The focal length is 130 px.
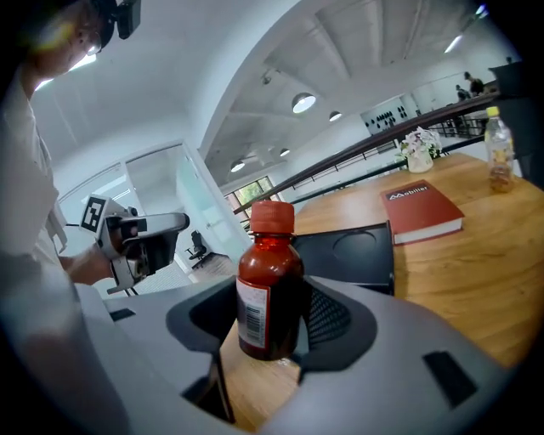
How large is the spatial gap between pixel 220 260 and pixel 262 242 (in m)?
3.95

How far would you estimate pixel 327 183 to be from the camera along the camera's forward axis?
5.99 m

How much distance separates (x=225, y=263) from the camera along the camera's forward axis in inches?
120.37

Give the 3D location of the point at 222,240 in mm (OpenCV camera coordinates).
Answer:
(-1018, 507, 2431)

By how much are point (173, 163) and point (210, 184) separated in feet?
2.92

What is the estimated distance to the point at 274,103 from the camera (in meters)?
3.58

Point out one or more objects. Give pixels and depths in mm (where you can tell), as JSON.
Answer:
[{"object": "box", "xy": [348, 254], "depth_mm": 207}, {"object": "red cap", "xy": [273, 216], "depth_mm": 84}, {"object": "plastic drink bottle", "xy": [497, 153]}, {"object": "small flower pot", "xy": [419, 149]}]

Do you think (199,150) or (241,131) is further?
(241,131)

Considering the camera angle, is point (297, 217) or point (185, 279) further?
point (185, 279)

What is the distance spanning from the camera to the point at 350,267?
182 millimetres

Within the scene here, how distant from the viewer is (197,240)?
3990 mm

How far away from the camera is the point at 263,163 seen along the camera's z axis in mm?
5015

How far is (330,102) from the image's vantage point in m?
4.18

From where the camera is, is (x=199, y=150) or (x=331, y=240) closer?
(x=331, y=240)

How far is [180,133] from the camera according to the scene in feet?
5.26

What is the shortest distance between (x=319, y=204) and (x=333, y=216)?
0.794 ft

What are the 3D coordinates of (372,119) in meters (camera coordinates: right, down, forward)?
(4.523, -4.346, 4.136)

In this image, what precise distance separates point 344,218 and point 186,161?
2.32m
